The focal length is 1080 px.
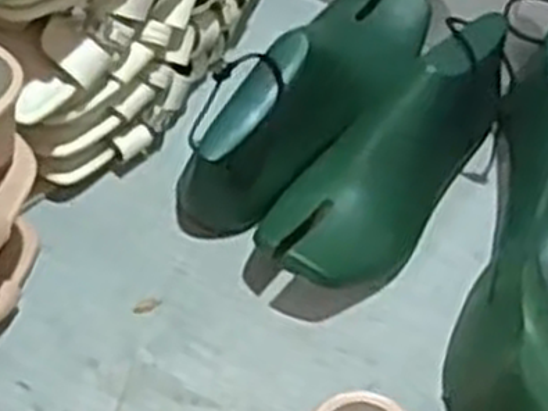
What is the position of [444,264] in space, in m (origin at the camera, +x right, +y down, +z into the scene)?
(0.110, 0.038, 0.706)

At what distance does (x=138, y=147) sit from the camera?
0.71 metres

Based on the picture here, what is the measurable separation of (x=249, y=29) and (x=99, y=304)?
0.26m

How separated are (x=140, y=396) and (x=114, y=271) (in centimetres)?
8.5

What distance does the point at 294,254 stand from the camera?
0.64m

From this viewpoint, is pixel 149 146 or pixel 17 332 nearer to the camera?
pixel 17 332

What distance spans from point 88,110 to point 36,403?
17.9cm

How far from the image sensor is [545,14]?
0.75 meters

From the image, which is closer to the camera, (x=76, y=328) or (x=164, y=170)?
(x=76, y=328)

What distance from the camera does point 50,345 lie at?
25.29 inches

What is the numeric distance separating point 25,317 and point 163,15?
20.5 cm

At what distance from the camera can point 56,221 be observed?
68.6cm

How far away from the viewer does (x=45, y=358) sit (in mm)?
637

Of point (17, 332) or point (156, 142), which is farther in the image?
point (156, 142)

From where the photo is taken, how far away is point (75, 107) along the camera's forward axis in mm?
641

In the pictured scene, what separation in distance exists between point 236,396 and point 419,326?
12.6 centimetres

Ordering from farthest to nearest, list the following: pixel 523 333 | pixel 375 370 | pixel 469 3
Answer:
pixel 469 3, pixel 375 370, pixel 523 333

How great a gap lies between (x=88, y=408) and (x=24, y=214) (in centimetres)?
13.5

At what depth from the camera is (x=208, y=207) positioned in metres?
0.66

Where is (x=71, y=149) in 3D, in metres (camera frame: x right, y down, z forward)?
(-0.126, -0.035, 0.665)

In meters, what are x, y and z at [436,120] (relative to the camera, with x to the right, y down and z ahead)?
(0.102, -0.054, 0.688)

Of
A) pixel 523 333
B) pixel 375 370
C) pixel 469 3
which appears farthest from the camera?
pixel 469 3

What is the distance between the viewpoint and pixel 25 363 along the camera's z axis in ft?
2.08
